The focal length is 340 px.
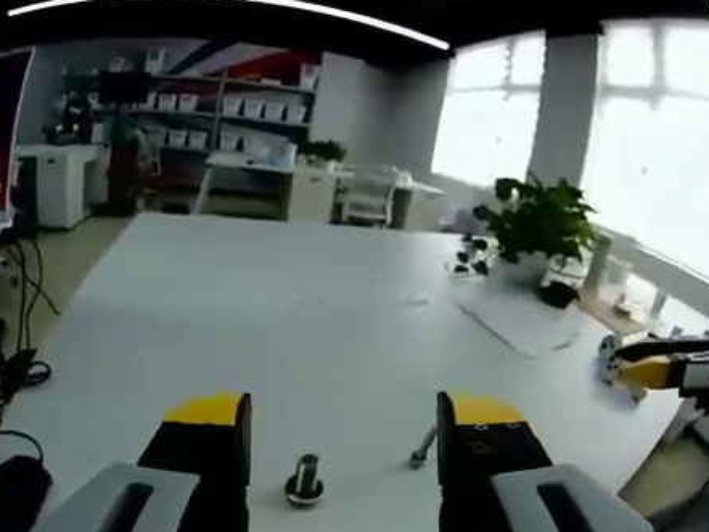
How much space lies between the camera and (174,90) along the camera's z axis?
4345 millimetres

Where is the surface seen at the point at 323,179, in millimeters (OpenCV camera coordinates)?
(-280, -801, 3071)

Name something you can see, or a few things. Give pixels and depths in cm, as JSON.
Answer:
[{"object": "short upright metal stud", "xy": [306, 478], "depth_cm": 25.5}, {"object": "white table", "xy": [286, 320], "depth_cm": 58.9}]

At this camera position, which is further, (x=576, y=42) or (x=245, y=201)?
(x=245, y=201)

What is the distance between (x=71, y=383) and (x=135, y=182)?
4106 millimetres

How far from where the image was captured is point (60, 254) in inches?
80.86

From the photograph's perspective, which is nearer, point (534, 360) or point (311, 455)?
point (311, 455)

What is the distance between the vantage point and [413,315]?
2.280ft

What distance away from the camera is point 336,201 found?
3.30 m

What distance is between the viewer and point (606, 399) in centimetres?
47.6

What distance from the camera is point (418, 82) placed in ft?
15.31

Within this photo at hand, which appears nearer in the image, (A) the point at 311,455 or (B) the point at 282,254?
(A) the point at 311,455

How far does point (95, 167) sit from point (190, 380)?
380.1 cm

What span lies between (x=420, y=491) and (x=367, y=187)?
125.54 inches

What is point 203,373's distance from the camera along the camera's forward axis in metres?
0.41

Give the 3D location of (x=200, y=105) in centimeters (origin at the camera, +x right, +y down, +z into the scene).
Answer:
(-242.6, -251.4, 453.6)

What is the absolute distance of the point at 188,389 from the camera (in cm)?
37.6

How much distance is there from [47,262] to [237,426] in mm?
2984
